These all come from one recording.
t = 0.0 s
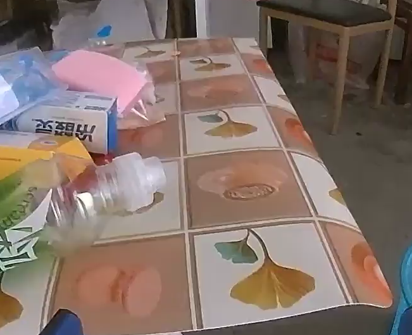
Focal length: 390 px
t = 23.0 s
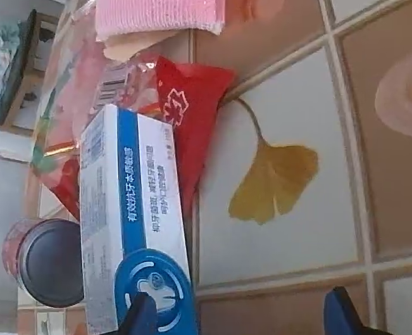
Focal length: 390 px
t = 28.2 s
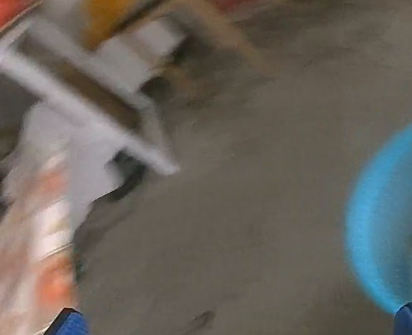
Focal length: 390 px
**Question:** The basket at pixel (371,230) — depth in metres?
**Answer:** 0.438 meters

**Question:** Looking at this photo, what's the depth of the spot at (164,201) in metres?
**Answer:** 1.252 meters

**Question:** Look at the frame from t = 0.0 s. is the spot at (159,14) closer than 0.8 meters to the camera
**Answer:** no

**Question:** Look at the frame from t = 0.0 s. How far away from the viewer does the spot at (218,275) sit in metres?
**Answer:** 0.244 meters

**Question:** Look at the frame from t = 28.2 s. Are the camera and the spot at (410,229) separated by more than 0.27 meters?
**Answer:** yes

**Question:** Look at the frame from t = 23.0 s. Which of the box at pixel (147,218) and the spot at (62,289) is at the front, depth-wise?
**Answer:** the box at pixel (147,218)

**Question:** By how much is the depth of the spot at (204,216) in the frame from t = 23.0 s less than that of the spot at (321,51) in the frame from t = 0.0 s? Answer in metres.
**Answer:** 1.420 meters

